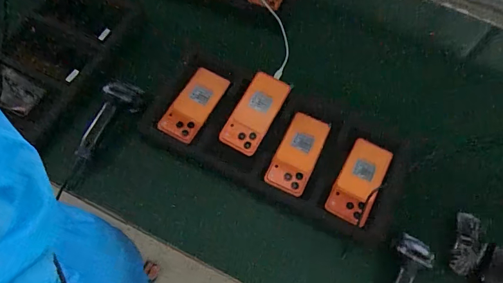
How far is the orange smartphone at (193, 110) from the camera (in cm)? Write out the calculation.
Opposite edges: (216, 74), (171, 136)
Actual size parallel to the image plane ≈ 15.8 cm
Size in pixels = sqrt((216 - 171)^2 + (136 - 74)^2) = 77 px
Focal length ≈ 390 px
Distance from the camera = focal length * actual size / size in pixels = 390 * 15.8 / 77 = 80.0 cm
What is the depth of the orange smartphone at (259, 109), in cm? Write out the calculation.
Opposite edges: (275, 78), (233, 148)
Actual size parallel to the image plane ≈ 16.6 cm
Size in pixels = sqrt((275 - 233)^2 + (148 - 78)^2) = 82 px
Distance from the camera = focal length * actual size / size in pixels = 390 * 16.6 / 82 = 79.0 cm
